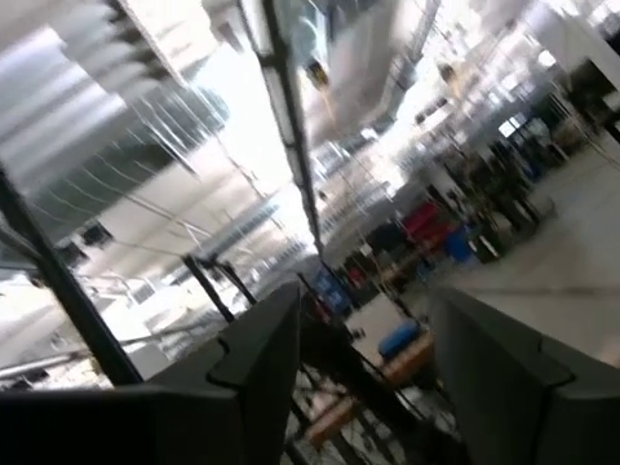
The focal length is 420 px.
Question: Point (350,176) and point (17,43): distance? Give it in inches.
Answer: I get 165.6 inches.

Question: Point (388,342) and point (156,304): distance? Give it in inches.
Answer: I get 143.6 inches.

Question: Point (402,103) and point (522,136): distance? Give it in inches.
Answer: I get 66.3 inches.

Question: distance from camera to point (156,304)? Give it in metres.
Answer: The depth is 4.957 metres.

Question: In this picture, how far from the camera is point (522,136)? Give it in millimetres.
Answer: Roughly 5410 millimetres.

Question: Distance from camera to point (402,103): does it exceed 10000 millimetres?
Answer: no

